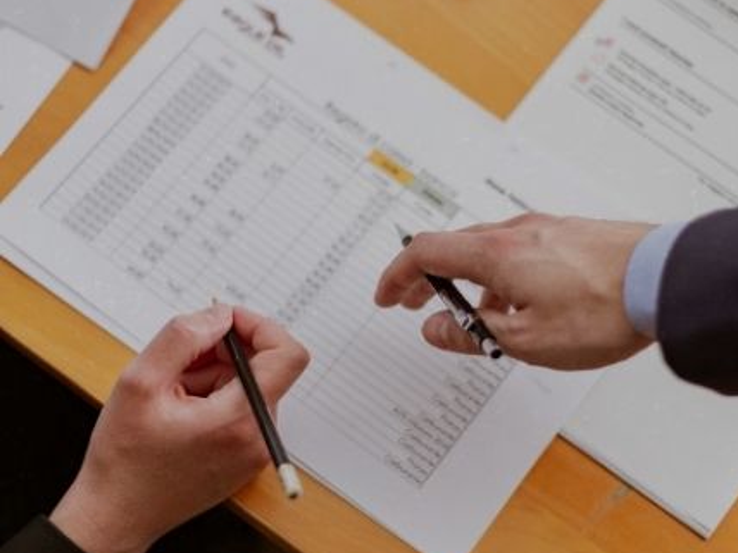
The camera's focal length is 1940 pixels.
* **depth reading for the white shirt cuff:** 92.4 centimetres
